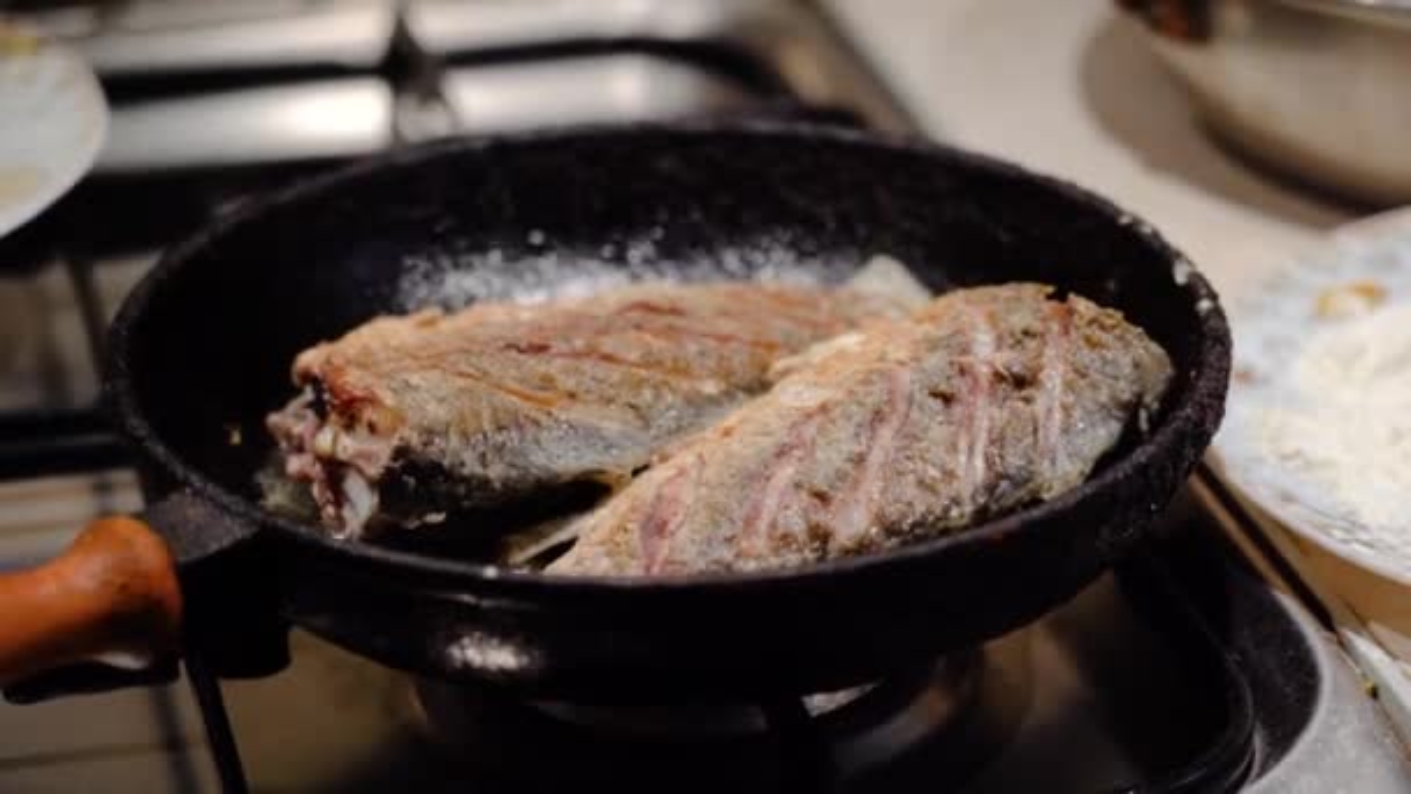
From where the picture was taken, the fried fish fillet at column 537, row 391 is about 67.0 cm away.
